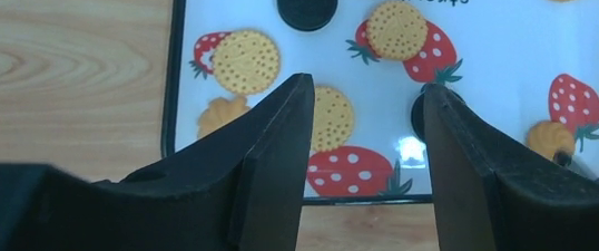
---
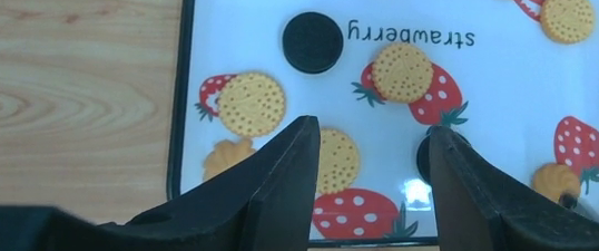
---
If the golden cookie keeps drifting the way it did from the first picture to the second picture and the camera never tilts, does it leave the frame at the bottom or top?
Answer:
bottom
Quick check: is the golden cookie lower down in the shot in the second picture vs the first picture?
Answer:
yes
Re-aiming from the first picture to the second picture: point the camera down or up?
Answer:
up
